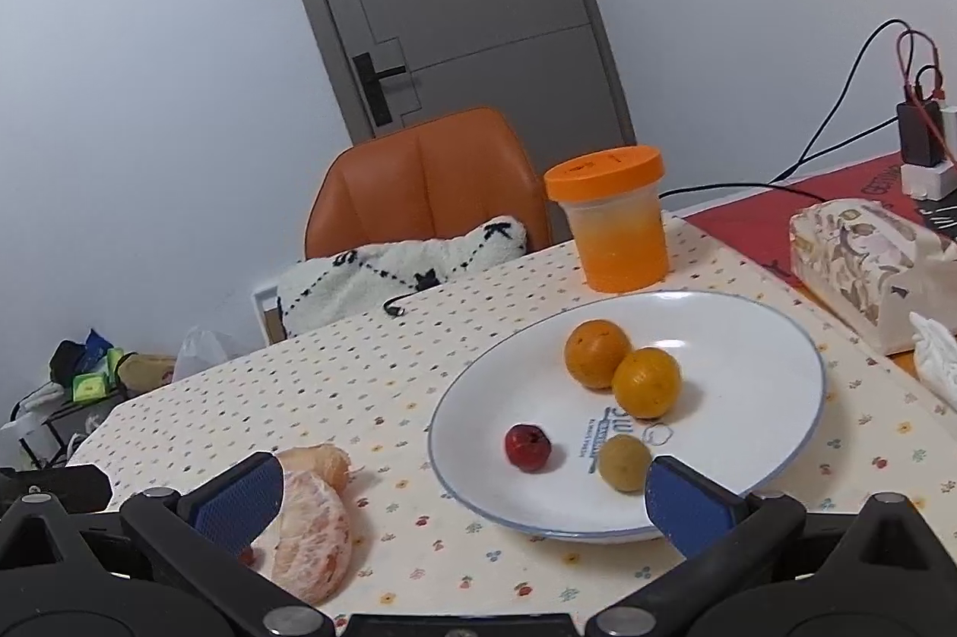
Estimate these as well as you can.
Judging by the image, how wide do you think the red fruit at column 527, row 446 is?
0.9 inches.
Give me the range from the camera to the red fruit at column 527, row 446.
11.1 inches.
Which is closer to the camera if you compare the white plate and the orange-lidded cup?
The white plate.
